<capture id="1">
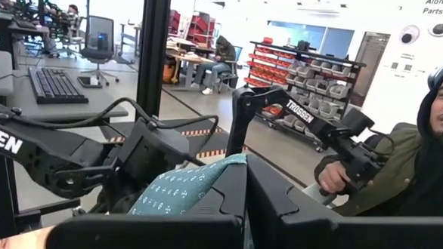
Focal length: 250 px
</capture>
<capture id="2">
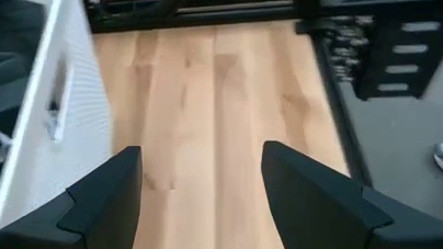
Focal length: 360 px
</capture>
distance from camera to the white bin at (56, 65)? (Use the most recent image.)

26 centimeters from the camera.

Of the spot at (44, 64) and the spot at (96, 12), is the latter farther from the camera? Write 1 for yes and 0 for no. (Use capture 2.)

1

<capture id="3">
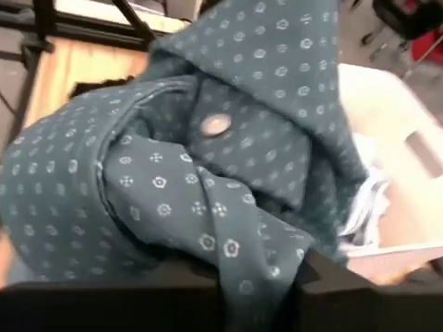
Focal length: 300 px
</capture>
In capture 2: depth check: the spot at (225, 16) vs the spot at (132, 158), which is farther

The spot at (225, 16) is deeper.

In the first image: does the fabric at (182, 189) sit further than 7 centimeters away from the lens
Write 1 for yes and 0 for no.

1

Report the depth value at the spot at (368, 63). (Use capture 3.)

301 centimeters, roughly.

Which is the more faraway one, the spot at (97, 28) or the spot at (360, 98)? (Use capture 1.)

The spot at (97, 28) is the more distant one.

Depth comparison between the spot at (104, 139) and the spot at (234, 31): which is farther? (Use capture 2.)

The spot at (234, 31) is more distant.

